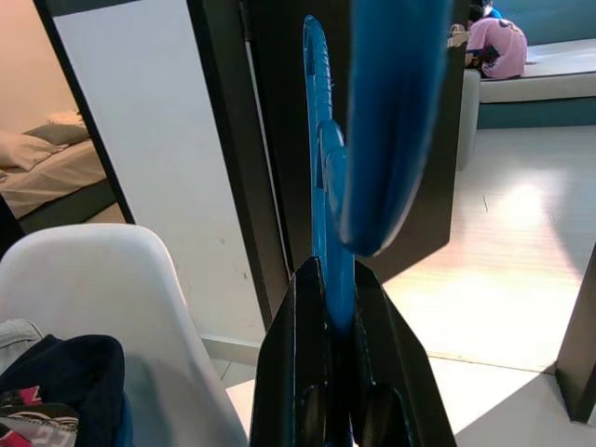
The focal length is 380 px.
Between the spot at pixel 124,420 and the spot at pixel 146,239, the greater distance from the camera belongs to the spot at pixel 146,239.
The 3D distance between the spot at pixel 82,236 and the spot at pixel 28,347 comes to 15.0 cm.
The distance from the camera to the spot at pixel 58,229 is 48.7 cm.
